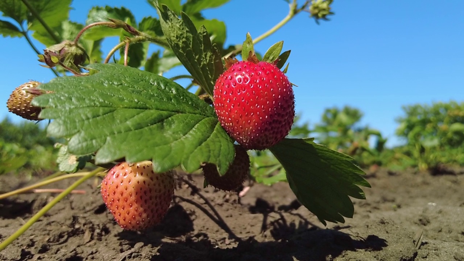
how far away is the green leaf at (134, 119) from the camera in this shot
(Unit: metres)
around 0.173 metres
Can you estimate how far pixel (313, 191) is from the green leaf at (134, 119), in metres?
around 0.086 metres
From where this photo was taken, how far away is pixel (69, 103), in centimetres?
around 17.2 centimetres
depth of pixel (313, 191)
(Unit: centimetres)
around 21.9 centimetres
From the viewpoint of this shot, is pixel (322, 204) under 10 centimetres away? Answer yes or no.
no
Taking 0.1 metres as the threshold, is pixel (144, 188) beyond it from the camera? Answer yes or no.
yes
